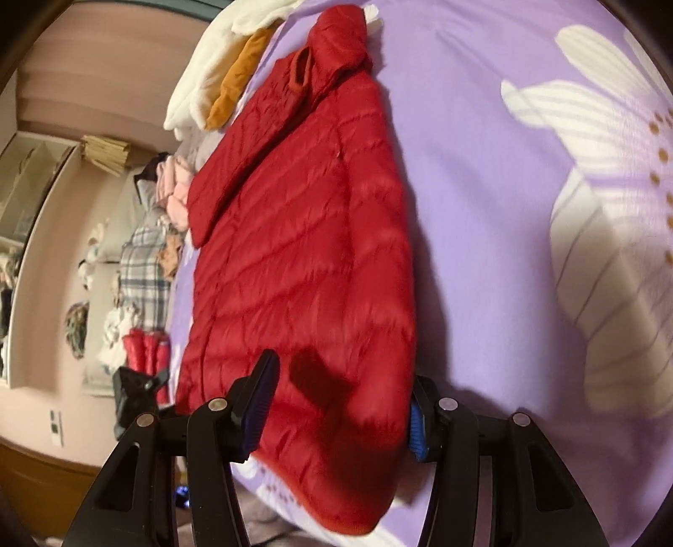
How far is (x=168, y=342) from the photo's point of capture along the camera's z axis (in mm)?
716

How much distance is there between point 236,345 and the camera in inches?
7.19

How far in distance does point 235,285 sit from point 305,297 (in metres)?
0.103

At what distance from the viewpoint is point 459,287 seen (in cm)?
9.6

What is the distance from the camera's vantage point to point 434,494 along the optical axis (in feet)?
0.154

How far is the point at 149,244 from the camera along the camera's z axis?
1008 mm

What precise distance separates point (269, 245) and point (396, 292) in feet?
0.386

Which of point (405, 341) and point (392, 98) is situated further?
point (392, 98)

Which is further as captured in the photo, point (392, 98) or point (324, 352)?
point (392, 98)

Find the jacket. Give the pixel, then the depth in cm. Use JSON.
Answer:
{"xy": [303, 253], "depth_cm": 14.8}

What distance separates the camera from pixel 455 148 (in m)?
0.103

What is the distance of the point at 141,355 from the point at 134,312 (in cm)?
31.9

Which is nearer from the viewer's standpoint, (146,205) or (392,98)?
(392,98)

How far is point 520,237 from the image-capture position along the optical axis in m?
0.078

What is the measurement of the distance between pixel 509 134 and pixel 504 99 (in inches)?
0.97

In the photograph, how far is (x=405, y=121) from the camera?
0.131 meters

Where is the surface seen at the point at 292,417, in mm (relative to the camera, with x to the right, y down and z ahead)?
(-21, 64, 115)

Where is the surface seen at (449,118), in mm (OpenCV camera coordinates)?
(61, -90, 106)
